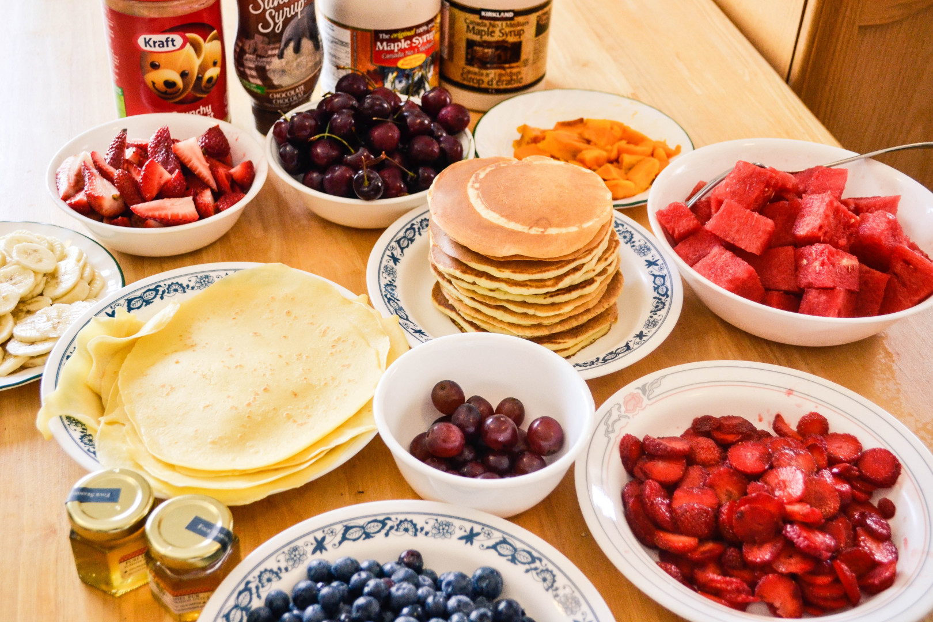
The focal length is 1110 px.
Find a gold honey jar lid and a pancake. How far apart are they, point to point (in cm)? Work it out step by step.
Gold honey jar lid: pixel (189, 531), depth ≈ 62.7 cm
Pancake: pixel (508, 200), depth ≈ 81.2 cm
Difference in the image plane ≈ 27.6 cm
Depth difference = 81.2 - 62.7 = 18.5 cm
Total distance = √(difference in the image plane² + depth difference²) = √(27.6² + 18.5²) = 33.2 cm
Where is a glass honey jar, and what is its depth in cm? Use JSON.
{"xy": [110, 528], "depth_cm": 62.1}
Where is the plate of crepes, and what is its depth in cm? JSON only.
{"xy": [221, 380], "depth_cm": 74.8}
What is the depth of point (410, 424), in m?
0.745
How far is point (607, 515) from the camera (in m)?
0.692
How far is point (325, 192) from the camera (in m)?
0.901
